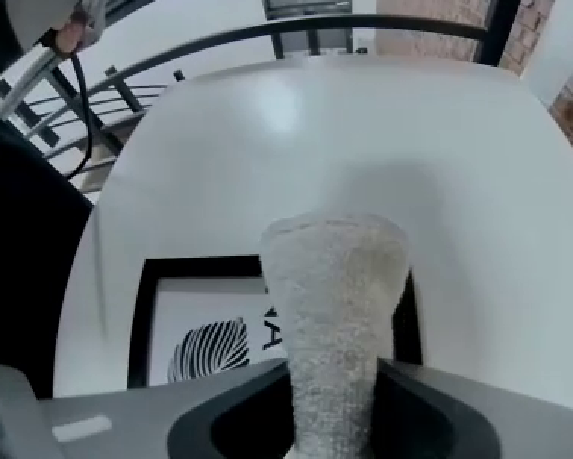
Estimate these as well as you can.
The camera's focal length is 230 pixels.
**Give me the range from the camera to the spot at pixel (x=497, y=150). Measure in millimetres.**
Looks like 153 mm.

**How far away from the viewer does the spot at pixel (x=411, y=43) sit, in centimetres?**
Looks like 139.9 cm.

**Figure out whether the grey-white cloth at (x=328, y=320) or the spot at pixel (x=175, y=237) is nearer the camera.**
Should be the grey-white cloth at (x=328, y=320).

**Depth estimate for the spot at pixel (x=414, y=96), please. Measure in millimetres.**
About 212 mm from the camera.

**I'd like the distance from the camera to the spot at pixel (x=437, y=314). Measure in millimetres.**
Depth: 111 mm.

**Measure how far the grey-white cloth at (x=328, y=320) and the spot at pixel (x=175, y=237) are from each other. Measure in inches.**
My estimate is 5.9 in.

